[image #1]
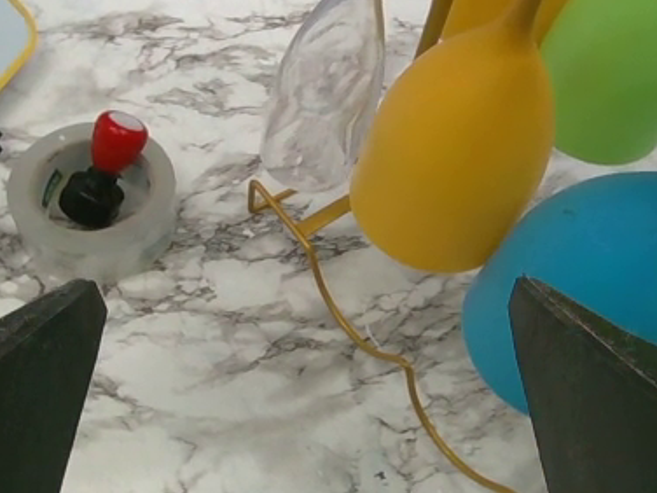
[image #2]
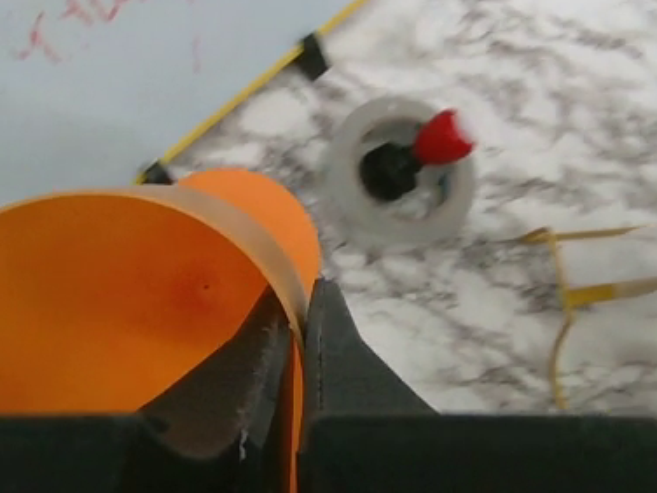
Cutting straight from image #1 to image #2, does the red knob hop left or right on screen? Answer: Right
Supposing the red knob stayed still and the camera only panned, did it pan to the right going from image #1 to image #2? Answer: No
